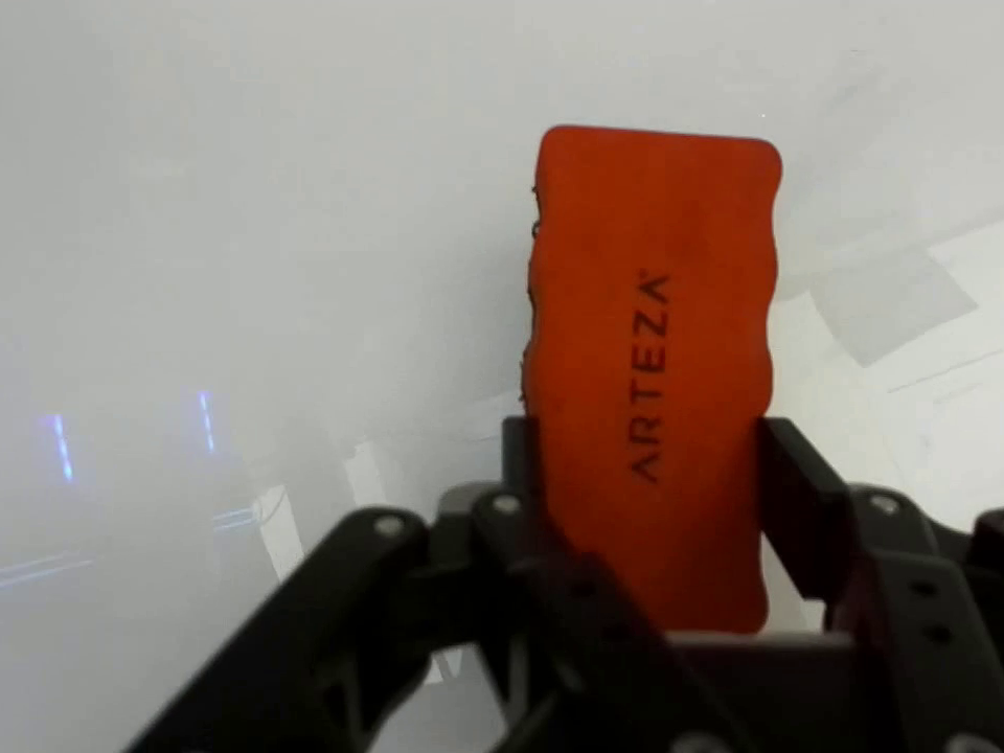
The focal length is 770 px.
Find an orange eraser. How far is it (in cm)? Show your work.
Pixel: (653, 259)
Endpoints: (523, 374), (771, 383)
Size in pixels = sqrt((771 - 523)**2 + (383 - 374)**2) = 248 px
True size ~ 5.3 cm
Distance = focal length * true size / size in pixels = 770 * 5.3 / 248 = 16.5 cm
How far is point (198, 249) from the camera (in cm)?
25.3
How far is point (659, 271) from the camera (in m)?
0.166
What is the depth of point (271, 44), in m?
0.266
